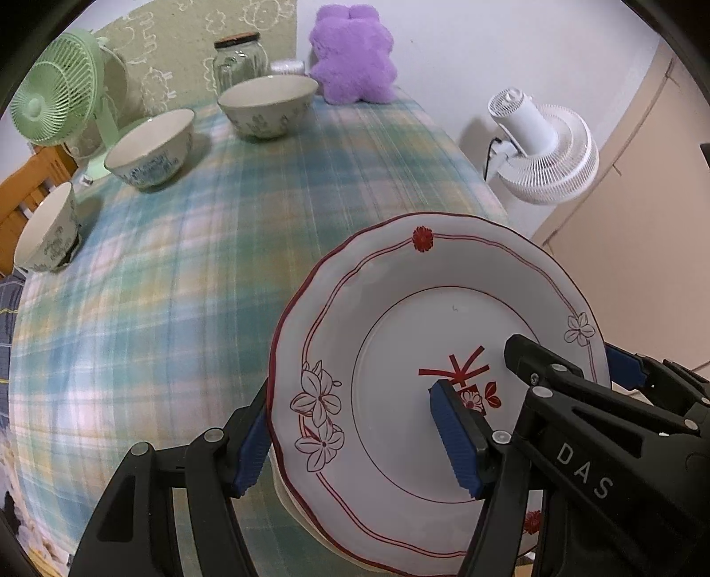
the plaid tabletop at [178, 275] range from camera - 19.7 centimeters.
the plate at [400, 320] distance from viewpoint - 13.0 centimeters.
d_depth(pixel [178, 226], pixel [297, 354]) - 11.7 centimeters.
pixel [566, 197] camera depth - 41.3 centimeters.
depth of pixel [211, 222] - 22.3 centimeters.
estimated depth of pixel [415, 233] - 12.6 centimeters.
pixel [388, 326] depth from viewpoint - 12.8 centimeters.
